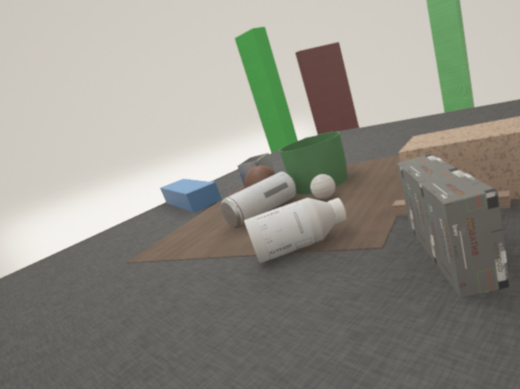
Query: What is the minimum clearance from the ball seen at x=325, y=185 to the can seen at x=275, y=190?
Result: about 0.041 m
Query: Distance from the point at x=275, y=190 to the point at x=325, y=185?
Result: about 0.090 m
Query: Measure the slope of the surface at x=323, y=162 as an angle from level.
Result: about 88 degrees
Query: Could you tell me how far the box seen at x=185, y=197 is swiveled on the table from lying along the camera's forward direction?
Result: about 24 degrees
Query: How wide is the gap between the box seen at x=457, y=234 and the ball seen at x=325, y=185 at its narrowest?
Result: about 0.201 m
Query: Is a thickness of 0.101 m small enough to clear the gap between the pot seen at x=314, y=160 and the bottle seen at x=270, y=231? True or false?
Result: true
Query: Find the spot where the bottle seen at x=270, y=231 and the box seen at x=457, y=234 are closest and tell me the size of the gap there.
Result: about 0.073 m
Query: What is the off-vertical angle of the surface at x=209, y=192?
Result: about 0 degrees
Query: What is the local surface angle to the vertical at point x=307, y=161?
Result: about 1 degree
